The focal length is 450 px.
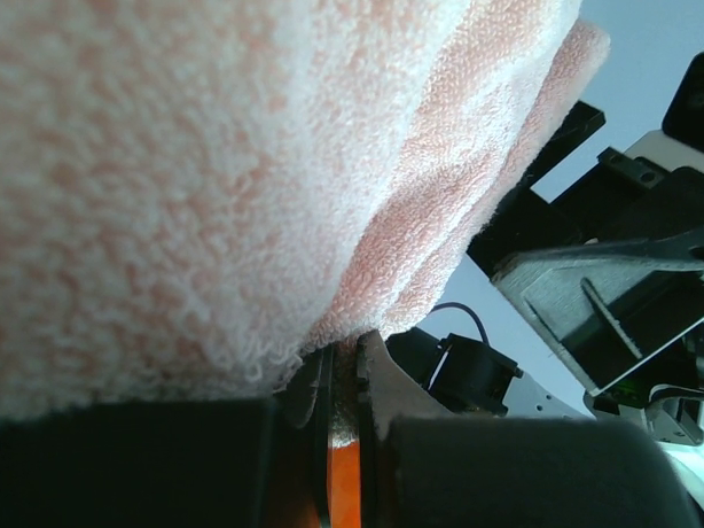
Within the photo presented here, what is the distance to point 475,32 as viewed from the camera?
0.12 metres

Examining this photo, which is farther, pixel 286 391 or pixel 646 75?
pixel 646 75

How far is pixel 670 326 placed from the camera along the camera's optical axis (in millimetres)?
174

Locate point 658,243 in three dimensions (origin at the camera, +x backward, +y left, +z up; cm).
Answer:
(-16.5, -11.4, 0.7)

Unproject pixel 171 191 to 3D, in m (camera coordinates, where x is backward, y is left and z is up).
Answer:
(-0.068, 0.027, 0.011)

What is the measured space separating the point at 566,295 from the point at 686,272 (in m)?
0.05

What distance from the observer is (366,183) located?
0.343 ft

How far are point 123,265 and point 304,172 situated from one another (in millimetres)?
37

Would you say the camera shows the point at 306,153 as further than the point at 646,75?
No

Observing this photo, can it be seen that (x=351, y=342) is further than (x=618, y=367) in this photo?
No

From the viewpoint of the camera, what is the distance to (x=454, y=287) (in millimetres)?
768

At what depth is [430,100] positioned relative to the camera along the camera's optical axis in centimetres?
12.6

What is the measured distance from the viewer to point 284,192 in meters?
0.09

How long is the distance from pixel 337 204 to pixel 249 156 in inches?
1.10

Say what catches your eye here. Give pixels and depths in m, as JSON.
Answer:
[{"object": "towel", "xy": [213, 165], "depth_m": 0.072}]

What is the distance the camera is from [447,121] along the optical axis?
135 mm

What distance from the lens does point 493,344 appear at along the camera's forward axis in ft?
2.46

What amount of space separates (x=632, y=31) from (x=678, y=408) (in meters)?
0.54
